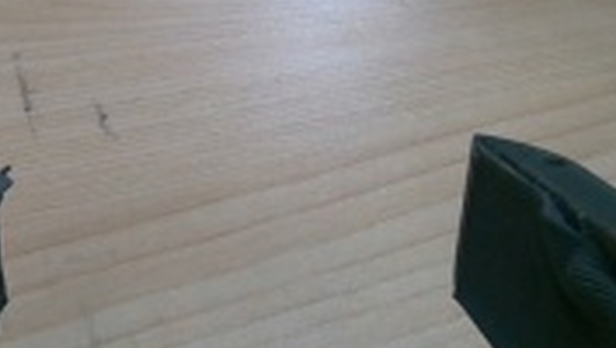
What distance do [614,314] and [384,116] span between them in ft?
0.541

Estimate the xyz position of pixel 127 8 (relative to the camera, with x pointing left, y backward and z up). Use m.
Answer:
(0.064, -0.261, 0.059)

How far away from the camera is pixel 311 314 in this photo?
0.612 ft

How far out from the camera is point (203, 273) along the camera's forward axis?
18.9 centimetres

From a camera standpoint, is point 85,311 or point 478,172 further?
point 85,311

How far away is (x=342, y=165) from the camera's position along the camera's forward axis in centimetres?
22.4

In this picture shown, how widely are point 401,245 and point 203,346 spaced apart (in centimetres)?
6.1

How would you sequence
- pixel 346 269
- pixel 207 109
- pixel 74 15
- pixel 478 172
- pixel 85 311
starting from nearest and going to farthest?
1. pixel 478 172
2. pixel 85 311
3. pixel 346 269
4. pixel 207 109
5. pixel 74 15

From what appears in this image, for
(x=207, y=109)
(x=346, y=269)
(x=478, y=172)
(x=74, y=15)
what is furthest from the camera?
(x=74, y=15)

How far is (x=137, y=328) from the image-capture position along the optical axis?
6.88 inches

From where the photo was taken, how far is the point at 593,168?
9.40 inches

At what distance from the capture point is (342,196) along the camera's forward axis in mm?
215

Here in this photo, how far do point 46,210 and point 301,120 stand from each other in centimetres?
8.2

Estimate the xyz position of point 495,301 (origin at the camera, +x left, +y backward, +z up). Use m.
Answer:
(-0.022, -0.101, -0.016)

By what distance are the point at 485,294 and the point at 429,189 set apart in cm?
12.0

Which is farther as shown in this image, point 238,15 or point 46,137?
point 238,15

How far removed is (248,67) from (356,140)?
44 mm

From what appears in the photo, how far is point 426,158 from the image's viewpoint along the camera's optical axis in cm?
23.1

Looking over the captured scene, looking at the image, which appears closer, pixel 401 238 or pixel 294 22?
pixel 401 238

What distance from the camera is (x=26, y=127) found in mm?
213

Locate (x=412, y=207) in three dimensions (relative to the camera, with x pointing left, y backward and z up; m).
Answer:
(-0.027, -0.217, -0.009)

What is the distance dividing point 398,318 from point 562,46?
0.443 ft

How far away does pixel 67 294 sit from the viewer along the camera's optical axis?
0.582 feet
